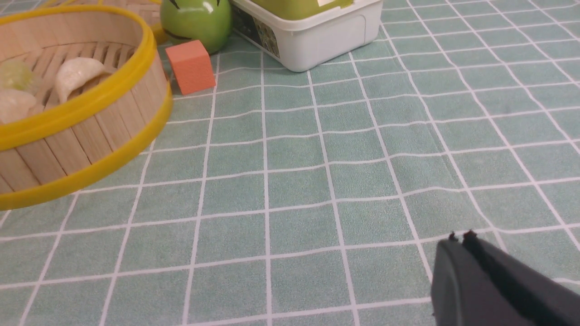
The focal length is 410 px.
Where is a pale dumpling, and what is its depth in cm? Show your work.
Position in the image: (79, 69)
Endpoints: (55, 89), (94, 59)
Span in the image = sqrt((94 - 55)**2 + (89 - 59)**2) = 49 px
Actual span ~ 4.3 cm
Distance = focal length * actual span / span in the image = 410 * 4.3 / 49 = 36.0 cm
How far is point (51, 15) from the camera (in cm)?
42.6
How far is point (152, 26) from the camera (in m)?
0.48
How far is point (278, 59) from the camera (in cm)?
42.3
